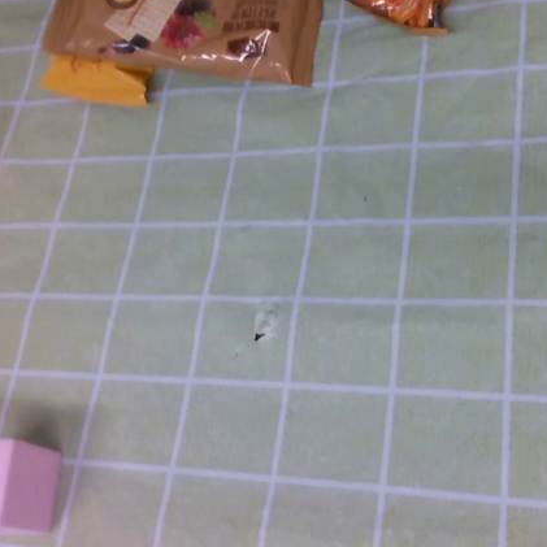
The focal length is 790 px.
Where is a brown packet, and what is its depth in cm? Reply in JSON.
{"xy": [125, 13], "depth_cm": 41.6}
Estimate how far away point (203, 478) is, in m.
0.341
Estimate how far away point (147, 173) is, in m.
0.417
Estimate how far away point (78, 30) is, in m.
0.418
